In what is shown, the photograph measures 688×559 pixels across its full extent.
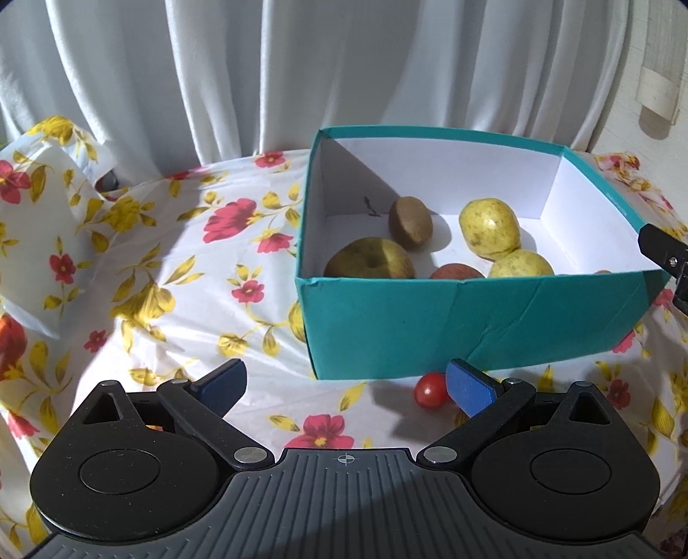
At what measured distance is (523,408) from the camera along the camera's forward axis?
0.236 feet

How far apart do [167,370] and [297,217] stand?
21.5 cm

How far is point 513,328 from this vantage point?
176 mm

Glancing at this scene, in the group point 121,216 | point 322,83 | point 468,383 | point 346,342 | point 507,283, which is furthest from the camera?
point 322,83

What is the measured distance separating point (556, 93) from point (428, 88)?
0.283 metres

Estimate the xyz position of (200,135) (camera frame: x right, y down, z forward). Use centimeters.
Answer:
(-20.8, -21.5, 39.9)

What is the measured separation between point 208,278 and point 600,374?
37.8 cm

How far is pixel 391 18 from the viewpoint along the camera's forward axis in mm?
338

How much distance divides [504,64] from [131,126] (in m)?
0.602

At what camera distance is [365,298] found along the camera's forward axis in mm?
153

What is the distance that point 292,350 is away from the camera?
245mm

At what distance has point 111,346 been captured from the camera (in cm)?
24.4

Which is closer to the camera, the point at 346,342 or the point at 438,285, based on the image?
the point at 438,285

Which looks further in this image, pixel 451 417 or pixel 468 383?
pixel 451 417

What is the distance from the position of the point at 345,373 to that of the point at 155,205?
1.213 ft

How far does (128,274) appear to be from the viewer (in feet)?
1.014

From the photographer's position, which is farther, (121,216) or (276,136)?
(276,136)

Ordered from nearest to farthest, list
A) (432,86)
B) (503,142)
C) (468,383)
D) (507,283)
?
1. (468,383)
2. (507,283)
3. (503,142)
4. (432,86)

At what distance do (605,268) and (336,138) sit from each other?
0.990 ft

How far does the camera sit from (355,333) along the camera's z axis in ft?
0.576

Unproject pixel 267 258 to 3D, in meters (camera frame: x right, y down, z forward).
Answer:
(-0.077, -0.026, 0.316)

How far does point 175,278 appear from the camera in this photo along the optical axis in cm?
30.3

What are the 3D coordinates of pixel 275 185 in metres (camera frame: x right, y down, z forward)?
(-0.092, -0.133, 0.415)
